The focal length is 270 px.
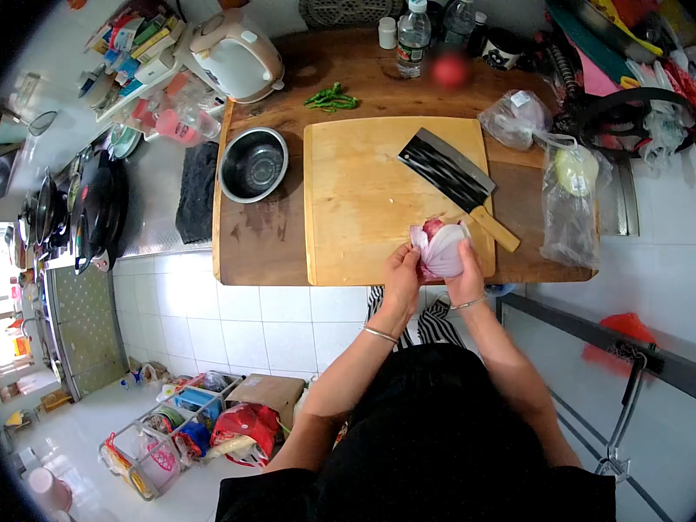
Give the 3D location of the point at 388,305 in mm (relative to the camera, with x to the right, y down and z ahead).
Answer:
(58, 65, 378)

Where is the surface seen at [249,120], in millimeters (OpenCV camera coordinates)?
(-250, -345, 563)

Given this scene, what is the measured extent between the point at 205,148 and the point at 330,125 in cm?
36.0

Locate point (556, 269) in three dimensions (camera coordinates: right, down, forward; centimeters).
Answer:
(48.6, 1.7, 48.5)

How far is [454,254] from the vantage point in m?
0.385

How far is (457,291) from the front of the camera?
0.404 metres

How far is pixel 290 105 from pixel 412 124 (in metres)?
0.291

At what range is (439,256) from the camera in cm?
38.1

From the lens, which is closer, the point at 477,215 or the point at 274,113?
the point at 477,215

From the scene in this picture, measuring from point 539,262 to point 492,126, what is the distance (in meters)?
0.319

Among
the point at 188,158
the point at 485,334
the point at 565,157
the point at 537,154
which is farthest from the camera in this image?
the point at 188,158

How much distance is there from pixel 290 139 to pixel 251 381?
1.258 metres

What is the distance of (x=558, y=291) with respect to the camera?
0.912 meters

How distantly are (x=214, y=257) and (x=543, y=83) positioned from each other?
3.235 feet

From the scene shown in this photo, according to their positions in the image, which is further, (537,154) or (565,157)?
(537,154)

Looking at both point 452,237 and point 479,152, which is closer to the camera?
point 452,237

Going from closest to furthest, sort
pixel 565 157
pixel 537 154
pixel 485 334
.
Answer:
1. pixel 485 334
2. pixel 565 157
3. pixel 537 154

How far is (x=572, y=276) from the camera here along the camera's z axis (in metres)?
0.480

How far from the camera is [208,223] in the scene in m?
0.620

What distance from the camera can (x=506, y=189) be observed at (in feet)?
1.619

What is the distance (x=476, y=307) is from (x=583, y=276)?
0.401 meters

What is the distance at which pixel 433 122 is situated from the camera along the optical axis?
1.573ft

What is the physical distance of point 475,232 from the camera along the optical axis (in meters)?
0.480
